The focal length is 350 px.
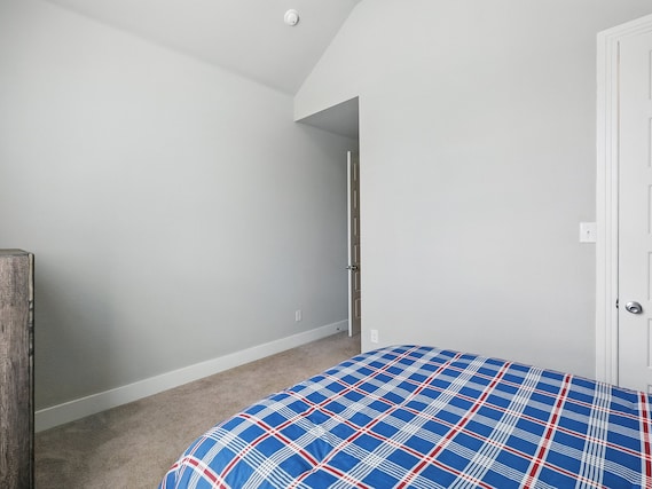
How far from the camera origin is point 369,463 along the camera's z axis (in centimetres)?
89

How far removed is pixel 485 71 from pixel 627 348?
179 cm

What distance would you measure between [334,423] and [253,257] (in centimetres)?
244

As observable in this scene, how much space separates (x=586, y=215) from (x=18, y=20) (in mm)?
3476

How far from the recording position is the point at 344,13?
3066 mm

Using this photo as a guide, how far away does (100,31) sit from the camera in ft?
7.75

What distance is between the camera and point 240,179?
10.6 feet

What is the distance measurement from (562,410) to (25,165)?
2950 mm

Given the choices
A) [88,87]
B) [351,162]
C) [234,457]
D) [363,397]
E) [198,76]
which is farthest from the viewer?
[351,162]

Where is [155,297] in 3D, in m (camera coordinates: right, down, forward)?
(-1.34, 0.41, 2.71)

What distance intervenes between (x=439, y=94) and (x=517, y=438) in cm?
224

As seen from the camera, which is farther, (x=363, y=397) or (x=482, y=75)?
(x=482, y=75)

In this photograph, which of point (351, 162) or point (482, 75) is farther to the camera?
point (351, 162)

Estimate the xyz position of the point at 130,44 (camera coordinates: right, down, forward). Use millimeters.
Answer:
(-1432, -1463, 2511)

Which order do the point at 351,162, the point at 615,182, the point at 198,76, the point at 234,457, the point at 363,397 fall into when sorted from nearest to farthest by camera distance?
the point at 234,457 → the point at 363,397 → the point at 615,182 → the point at 198,76 → the point at 351,162

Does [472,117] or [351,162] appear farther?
[351,162]

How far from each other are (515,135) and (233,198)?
7.38 ft

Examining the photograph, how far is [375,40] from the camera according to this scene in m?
2.92

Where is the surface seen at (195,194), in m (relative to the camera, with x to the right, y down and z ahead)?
(-1.10, -0.42, 2.92)

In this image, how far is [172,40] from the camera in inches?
105

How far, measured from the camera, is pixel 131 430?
7.17 feet

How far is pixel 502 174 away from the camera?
2.27m

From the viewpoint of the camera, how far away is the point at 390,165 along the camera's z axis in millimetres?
2848
